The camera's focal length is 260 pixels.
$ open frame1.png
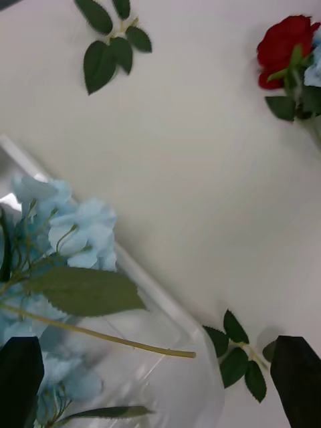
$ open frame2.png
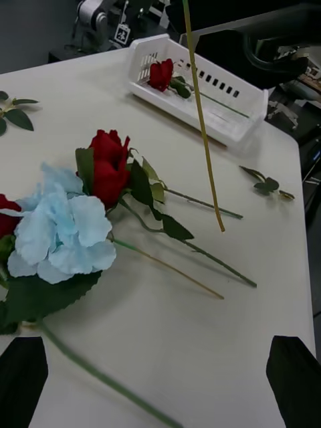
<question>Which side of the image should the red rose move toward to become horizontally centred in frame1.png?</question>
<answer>left</answer>
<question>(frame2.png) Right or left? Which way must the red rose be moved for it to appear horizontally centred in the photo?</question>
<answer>right</answer>
